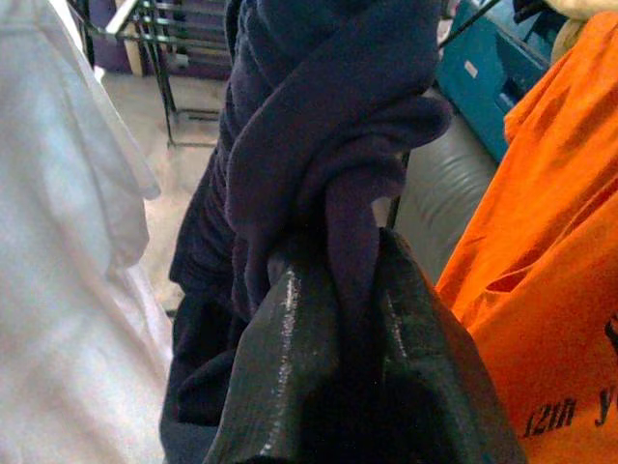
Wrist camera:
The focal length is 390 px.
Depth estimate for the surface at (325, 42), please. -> approx. 7.5 cm
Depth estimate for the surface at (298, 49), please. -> approx. 8.1 cm
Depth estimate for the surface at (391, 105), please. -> approx. 7.9 cm
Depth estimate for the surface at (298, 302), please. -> approx. 6.3 cm
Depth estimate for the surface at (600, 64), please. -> approx. 31.9 cm
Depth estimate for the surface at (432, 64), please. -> approx. 8.1 cm
